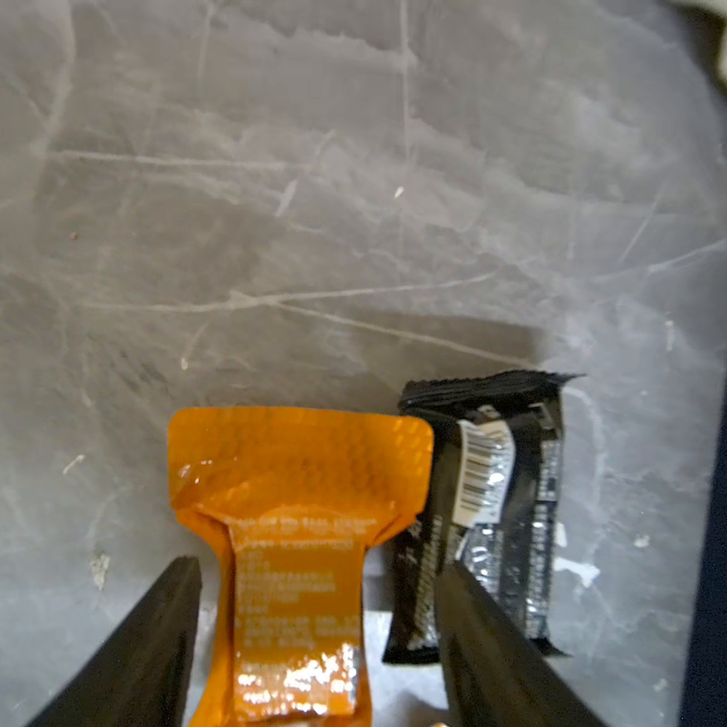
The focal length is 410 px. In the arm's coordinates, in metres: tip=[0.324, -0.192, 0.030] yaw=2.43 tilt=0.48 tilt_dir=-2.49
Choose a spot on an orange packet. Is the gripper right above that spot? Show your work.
Orange packet: at (297, 488)
Where the gripper would land: (307, 567)
Offset right in the picture ≈ -0.002 m
Offset up in the picture ≈ 0.016 m
Picture right, in the arm's axes = (cos(yaw), sin(yaw)) = (cos(2.43), sin(2.43)) = (-0.757, 0.653)
Picture up, in the arm's axes = (-sin(yaw), cos(yaw)) = (-0.653, -0.757)
Move = offset right × picture right + offset up × picture up = -0.002 × (-0.757, 0.653) + 0.016 × (-0.653, -0.757) = (-0.009, -0.013) m
Target = tip + move = (0.324, -0.192) + (-0.009, -0.013) = (0.315, -0.205) m
Distance to move = √((-0.009)² + (-0.013)²) = 0.016 m
Lined up (within 0.02 m)? 0.016 < 0.02, so yes
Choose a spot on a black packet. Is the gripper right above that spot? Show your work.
Black packet: at (486, 521)
Where the gripper would land: (307, 567)
Offset right in the picture ≈ 0.047 m
Offset up in the picture ≈ 0.009 m
Picture right, in the arm's axes = (cos(yaw), sin(yaw)) = (cos(2.43), sin(2.43)) = (-0.757, 0.653)
Picture up, in the arm's axes = (-sin(yaw), cos(yaw)) = (-0.653, -0.757)
Move = offset right × picture right + offset up × picture up = 0.047 × (-0.757, 0.653) + 0.009 × (-0.653, -0.757) = (-0.041, 0.024) m
Target = tip + move = (0.324, -0.192) + (-0.041, 0.024) = (0.283, -0.168) m
Distance to move = √((-0.041)² + 0.024²) = 0.048 m
Lined up (within 0.02 m)? 0.048 ≥ 0.02, so no
